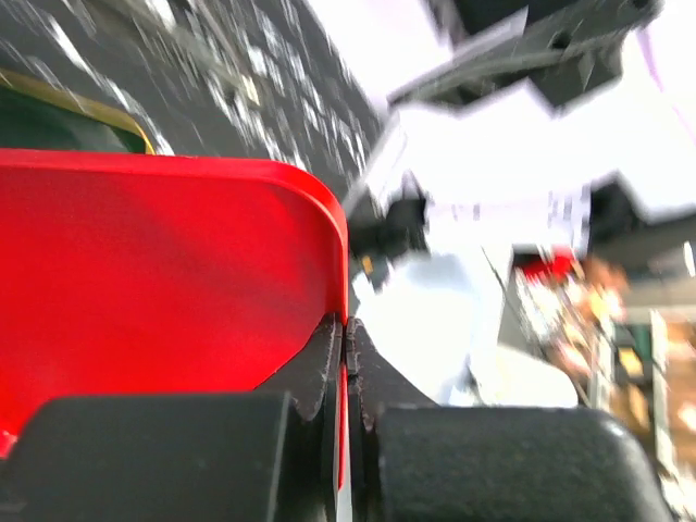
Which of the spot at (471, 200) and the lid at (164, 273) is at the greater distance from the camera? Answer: spot at (471, 200)
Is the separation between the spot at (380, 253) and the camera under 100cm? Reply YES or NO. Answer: YES
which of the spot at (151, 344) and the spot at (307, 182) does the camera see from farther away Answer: spot at (151, 344)
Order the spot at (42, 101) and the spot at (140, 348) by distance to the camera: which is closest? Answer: spot at (140, 348)
